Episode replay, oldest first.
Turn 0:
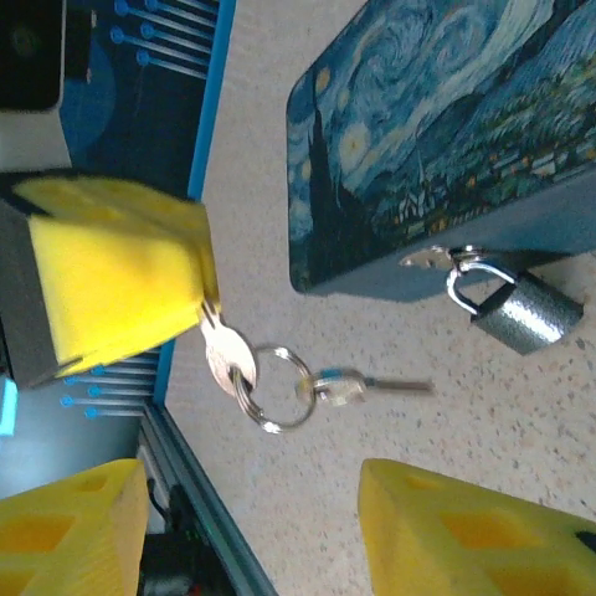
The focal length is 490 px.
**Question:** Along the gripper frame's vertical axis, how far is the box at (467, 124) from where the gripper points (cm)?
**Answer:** Moving 5 cm up aligns it.

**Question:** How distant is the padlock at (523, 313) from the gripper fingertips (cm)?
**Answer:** 16 cm away.

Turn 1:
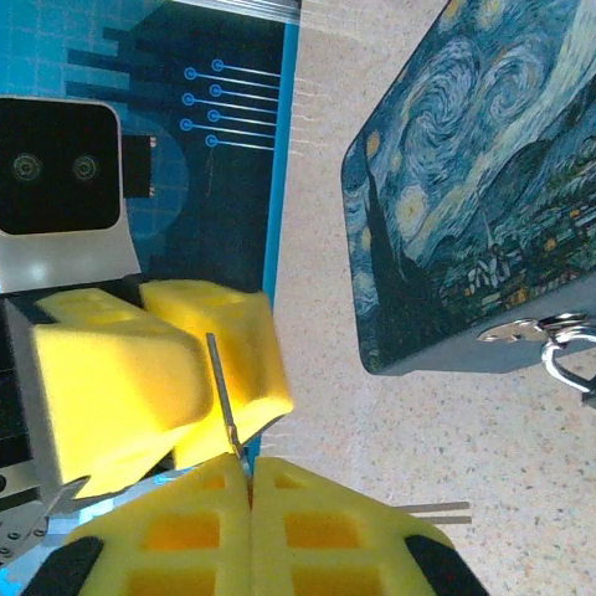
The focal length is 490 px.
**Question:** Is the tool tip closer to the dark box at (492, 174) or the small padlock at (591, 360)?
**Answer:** The dark box sits closer.

